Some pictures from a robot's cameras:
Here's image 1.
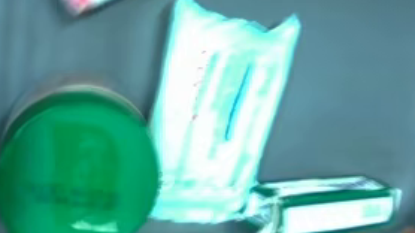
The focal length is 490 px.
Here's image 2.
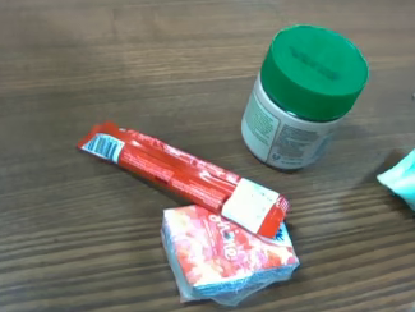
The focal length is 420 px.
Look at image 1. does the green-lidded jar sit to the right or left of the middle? left
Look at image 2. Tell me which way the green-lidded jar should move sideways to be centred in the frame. left
